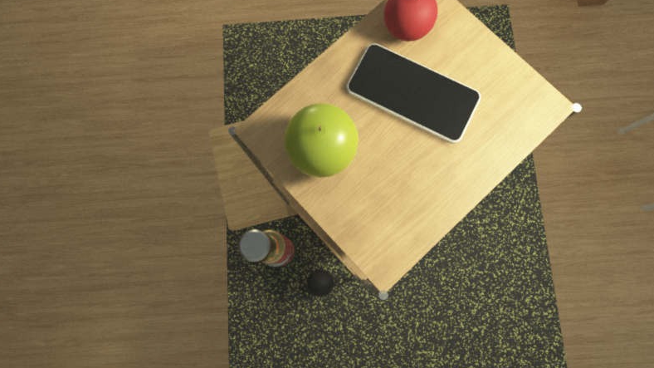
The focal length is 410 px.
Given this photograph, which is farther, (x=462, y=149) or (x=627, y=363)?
(x=627, y=363)

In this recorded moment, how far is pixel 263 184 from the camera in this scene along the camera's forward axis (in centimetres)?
111.3

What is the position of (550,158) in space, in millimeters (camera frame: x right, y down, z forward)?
(1084, -124, 2018)

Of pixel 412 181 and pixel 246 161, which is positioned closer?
pixel 412 181

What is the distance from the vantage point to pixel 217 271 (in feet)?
6.366

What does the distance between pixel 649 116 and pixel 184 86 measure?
2.177 meters

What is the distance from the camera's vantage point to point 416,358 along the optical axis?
102.6 cm

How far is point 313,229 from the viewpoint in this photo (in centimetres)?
107.8

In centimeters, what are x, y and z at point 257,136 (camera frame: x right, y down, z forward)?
(-8.3, -5.7, 49.5)

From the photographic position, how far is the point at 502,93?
19.70 inches

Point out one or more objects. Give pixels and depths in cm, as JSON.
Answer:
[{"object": "phone", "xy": [413, 93], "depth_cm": 49.3}, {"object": "can", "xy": [258, 246], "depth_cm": 68.4}, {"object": "ball", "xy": [319, 282], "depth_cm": 99.8}]

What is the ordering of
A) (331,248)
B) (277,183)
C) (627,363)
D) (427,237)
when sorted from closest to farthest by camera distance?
1. (427,237)
2. (277,183)
3. (331,248)
4. (627,363)

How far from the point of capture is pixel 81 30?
218.4 centimetres

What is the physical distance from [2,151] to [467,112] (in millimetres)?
2401

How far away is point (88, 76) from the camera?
2135 mm

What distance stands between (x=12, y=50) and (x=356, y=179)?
2.497 m

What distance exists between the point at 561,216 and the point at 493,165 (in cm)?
174.8

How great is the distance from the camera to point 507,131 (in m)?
0.491
